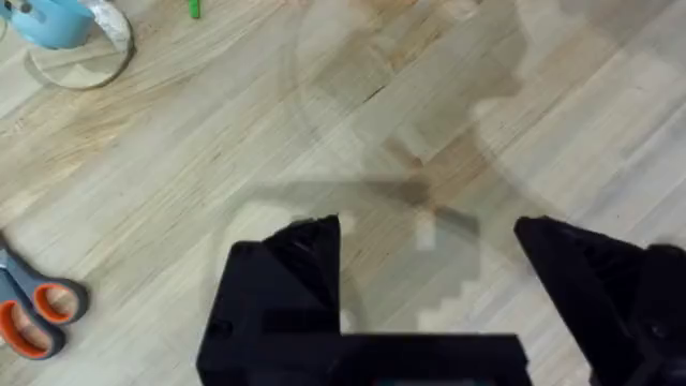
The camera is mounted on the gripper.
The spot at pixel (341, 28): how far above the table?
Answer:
0.0 cm
